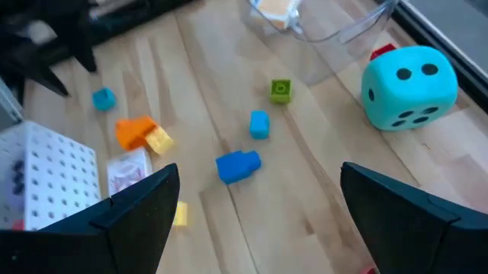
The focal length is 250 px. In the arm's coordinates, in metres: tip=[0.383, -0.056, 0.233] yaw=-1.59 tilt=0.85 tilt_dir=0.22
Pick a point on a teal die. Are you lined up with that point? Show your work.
Teal die: at (408, 86)
Going straight down, the gripper lands at: (299, 229)
Offset right in the picture: about 0.139 m
Offset up in the picture: about 0.143 m
Picture right, in the arm's axes = (cos(yaw), sin(yaw)) = (cos(-1.59), sin(-1.59)) = (-0.019, -1.000)
Picture up, in the arm's axes = (-sin(yaw), cos(yaw)) = (1.000, -0.019)
Move = offset right * picture right + offset up * picture up = 0.139 * (-0.019, -1.000) + 0.143 * (1.000, -0.019) = (0.140, -0.142) m
New position = tip + move = (0.383, -0.056) + (0.140, -0.142) = (0.523, -0.198) m
Distance to move = sqrt(0.140^2 + (-0.142)^2) = 0.199 m
Lined up (within 0.02 m)? 0.199 >= 0.02, so no
